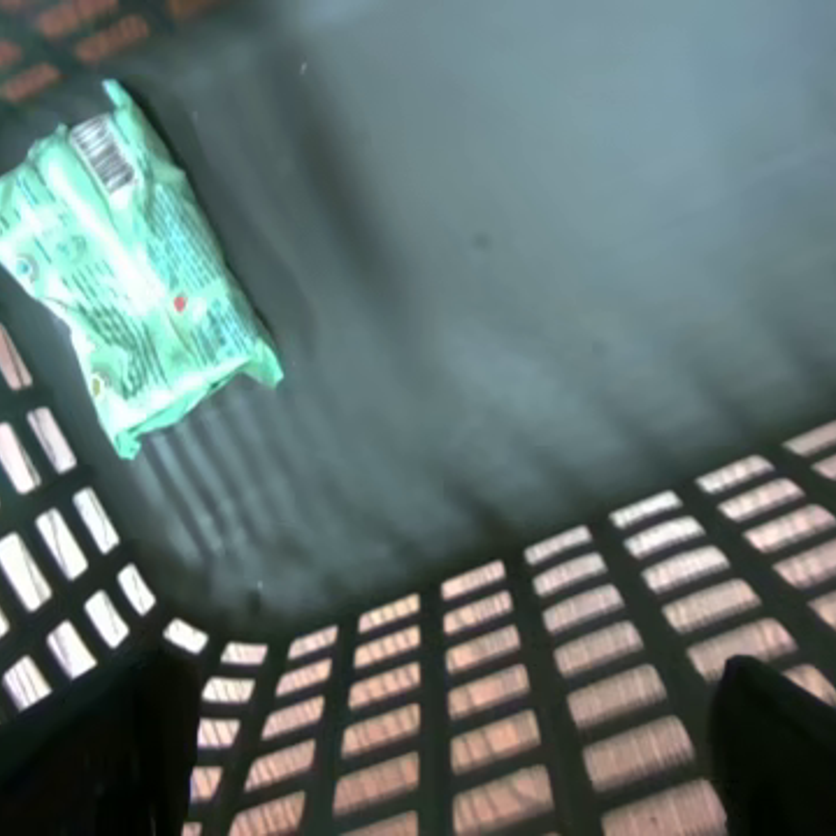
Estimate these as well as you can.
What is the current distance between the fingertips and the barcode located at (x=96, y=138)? Straight-line range from the fingertips to the barcode located at (x=96, y=138): 250 mm.
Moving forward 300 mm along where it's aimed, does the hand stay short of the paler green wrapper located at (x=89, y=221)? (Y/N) N.
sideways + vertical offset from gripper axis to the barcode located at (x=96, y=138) In the end effector's frame, pointing the fingers straight at the barcode located at (x=96, y=138) calls for a shift of 124 mm left and 45 mm up.
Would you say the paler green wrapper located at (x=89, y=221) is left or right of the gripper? Measured against the claw, the paler green wrapper located at (x=89, y=221) lies left.
